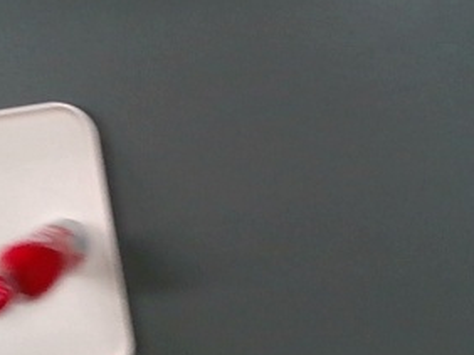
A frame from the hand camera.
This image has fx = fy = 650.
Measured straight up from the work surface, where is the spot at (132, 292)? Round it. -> Its height is 0 cm.
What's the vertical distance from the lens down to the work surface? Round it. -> The camera is at 59 cm.
